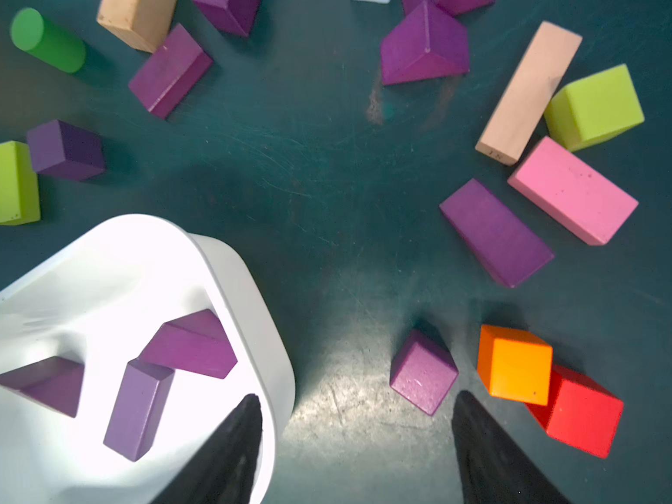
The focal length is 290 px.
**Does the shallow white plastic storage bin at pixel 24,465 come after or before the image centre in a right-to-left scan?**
After.

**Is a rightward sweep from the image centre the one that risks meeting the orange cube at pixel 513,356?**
Yes.

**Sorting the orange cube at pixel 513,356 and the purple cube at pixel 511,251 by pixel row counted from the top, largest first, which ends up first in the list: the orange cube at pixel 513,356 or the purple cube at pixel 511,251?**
The orange cube.

